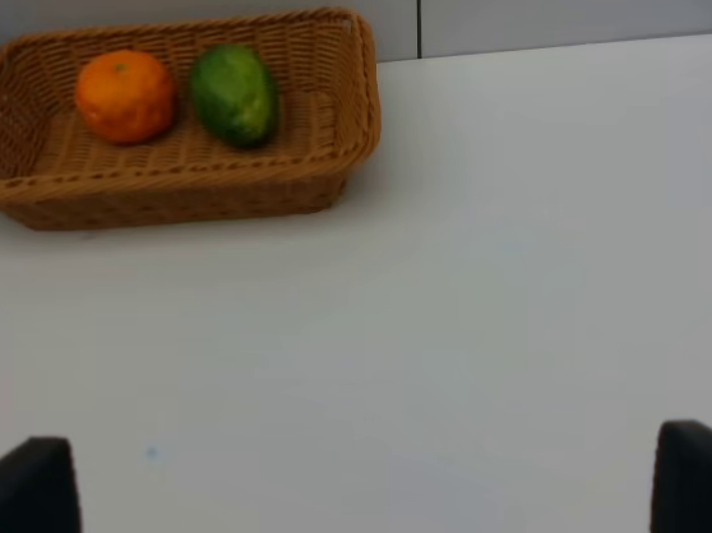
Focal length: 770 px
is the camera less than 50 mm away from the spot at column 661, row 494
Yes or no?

no

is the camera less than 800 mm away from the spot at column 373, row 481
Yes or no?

yes

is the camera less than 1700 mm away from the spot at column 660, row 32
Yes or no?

yes

